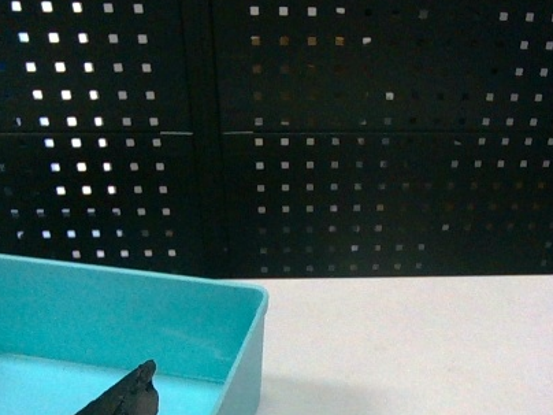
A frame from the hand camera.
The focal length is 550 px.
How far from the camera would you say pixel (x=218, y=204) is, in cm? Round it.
about 86cm
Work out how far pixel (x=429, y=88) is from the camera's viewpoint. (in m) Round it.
about 0.79m
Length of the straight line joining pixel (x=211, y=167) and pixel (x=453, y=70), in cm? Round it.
about 38cm
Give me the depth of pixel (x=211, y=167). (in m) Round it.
about 0.84m
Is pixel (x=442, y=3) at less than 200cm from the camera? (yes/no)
yes
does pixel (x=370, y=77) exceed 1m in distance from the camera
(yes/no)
no
